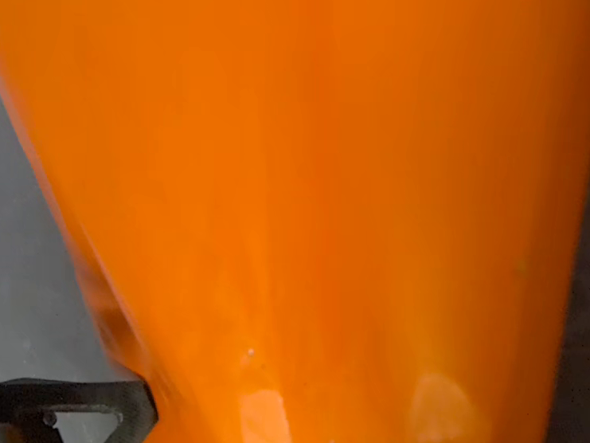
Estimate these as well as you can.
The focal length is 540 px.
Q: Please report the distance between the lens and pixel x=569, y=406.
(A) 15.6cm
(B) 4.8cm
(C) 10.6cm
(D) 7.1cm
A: D
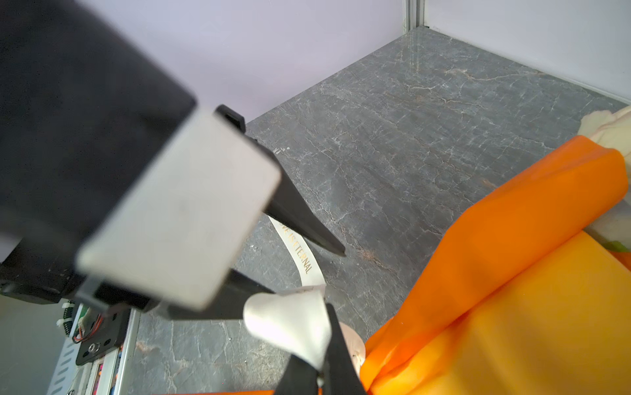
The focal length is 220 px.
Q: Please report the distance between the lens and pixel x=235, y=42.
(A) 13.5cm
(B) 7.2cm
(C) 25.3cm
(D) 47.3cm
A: D
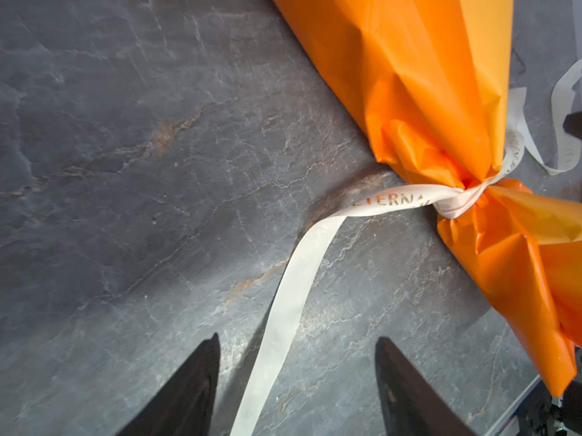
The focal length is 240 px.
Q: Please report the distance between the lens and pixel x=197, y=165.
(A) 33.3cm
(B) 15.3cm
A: B
